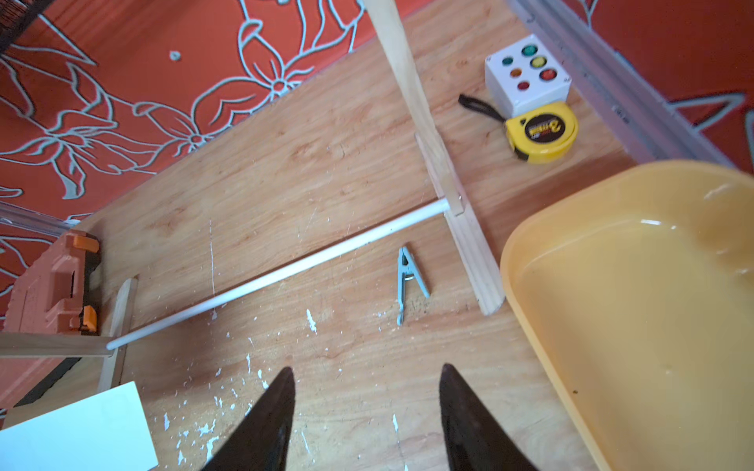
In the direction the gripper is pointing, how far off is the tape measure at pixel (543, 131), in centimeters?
~22.0 centimeters.
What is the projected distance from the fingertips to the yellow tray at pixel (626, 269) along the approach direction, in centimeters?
~12.4 centimeters.
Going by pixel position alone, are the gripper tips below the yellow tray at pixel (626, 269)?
Yes.
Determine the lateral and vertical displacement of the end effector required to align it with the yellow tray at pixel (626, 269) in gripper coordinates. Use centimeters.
Right 21.6 centimeters and down 3.9 centimeters.
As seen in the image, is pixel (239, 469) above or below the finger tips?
Below.
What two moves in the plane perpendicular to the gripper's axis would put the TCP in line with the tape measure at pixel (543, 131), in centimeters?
Right 17.5 centimeters and up 5.1 centimeters.
